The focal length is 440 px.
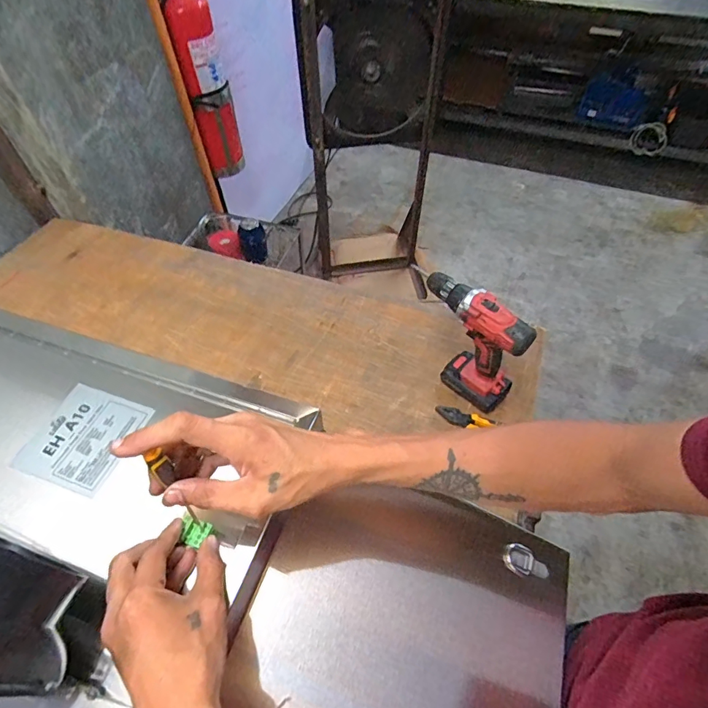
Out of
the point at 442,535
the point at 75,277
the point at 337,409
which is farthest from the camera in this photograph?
the point at 75,277

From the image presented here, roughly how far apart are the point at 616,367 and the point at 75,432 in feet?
6.378

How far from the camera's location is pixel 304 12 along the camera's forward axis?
4.356 ft

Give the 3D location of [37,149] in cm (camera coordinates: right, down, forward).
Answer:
(-73.0, -47.1, 100.4)

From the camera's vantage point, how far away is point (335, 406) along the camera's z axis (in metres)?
0.770

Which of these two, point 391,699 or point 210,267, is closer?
point 391,699

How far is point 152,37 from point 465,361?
1.194 metres

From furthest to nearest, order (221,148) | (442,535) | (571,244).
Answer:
(571,244) → (221,148) → (442,535)

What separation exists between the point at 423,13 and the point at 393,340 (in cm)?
122.8

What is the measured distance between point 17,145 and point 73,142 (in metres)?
0.127

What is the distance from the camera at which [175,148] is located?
135.5 cm

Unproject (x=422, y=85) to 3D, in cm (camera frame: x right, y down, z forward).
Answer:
(25.3, -99.2, 161.1)

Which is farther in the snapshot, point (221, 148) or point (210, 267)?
point (221, 148)

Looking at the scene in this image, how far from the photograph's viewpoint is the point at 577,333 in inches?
76.78

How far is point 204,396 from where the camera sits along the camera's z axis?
19.63 inches

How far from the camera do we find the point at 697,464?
11.49 inches

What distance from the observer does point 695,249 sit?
2270mm

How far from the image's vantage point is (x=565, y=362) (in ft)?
6.043

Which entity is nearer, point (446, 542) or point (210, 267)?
point (446, 542)

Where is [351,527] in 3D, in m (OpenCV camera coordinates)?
(-0.003, 0.238, 0.595)

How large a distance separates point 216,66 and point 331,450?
5.219 ft

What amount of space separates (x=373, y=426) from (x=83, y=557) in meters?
0.444

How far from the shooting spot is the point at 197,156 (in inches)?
58.56
